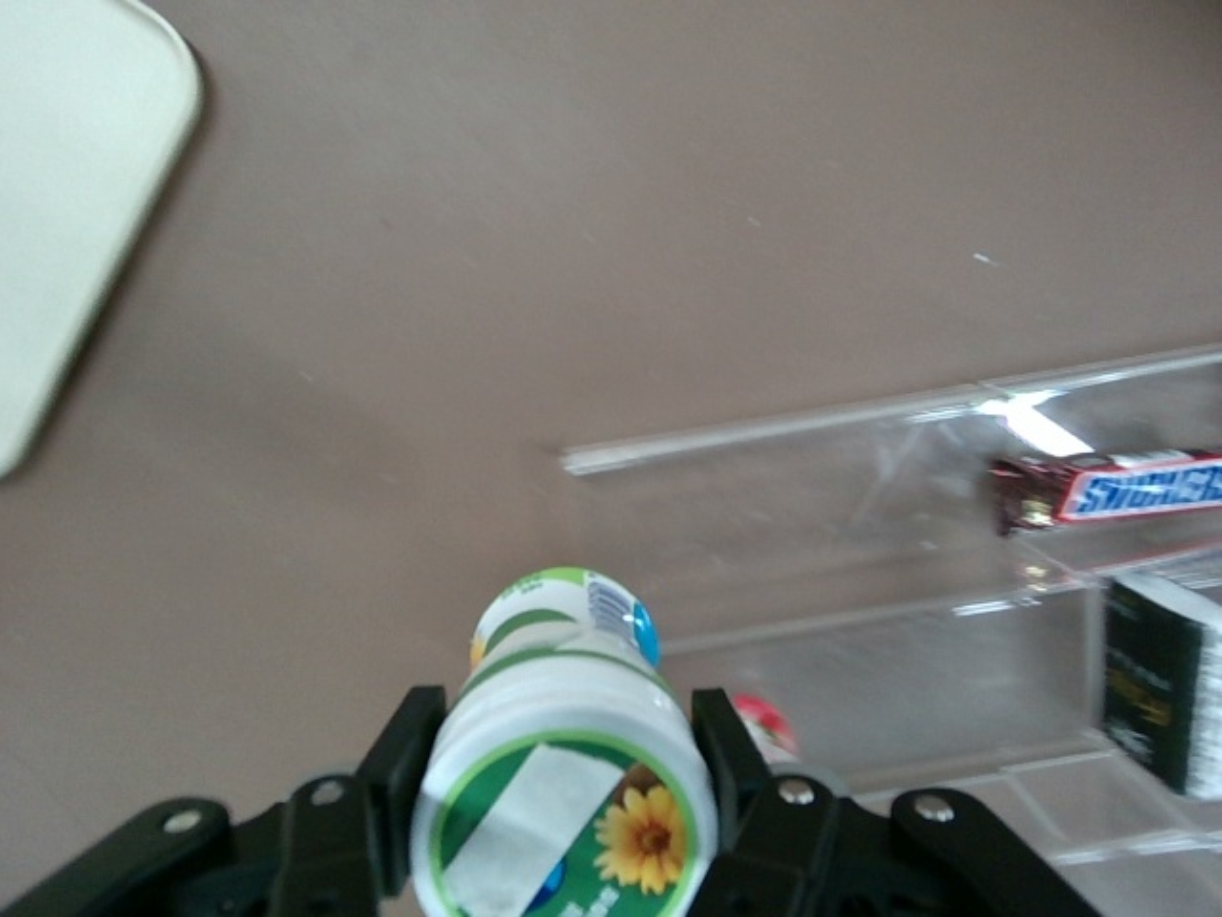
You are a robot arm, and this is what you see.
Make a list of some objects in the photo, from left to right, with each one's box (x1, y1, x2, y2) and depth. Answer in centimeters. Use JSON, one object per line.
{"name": "clear plastic organizer", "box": [563, 348, 1222, 917], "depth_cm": 41.4}
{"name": "Snickers candy bar", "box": [991, 449, 1222, 535], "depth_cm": 36.5}

